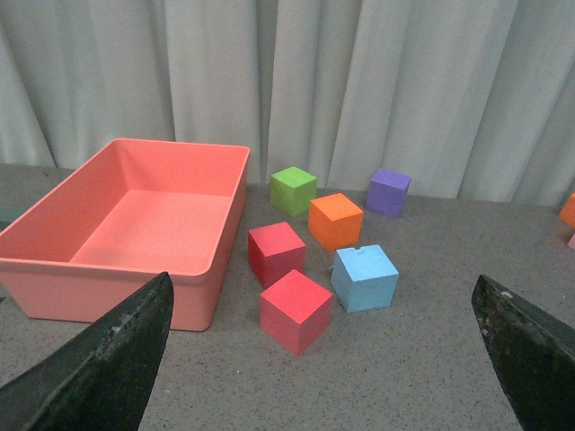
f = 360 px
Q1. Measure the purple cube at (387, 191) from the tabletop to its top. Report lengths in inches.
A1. 2.7 inches

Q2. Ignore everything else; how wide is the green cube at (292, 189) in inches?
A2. 3.2 inches

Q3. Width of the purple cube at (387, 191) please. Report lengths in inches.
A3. 2.5 inches

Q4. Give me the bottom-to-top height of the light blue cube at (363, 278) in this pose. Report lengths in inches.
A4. 2.4 inches

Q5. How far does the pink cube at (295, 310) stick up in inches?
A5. 2.4 inches

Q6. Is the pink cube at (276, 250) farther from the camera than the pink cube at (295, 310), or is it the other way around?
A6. the pink cube at (276, 250)

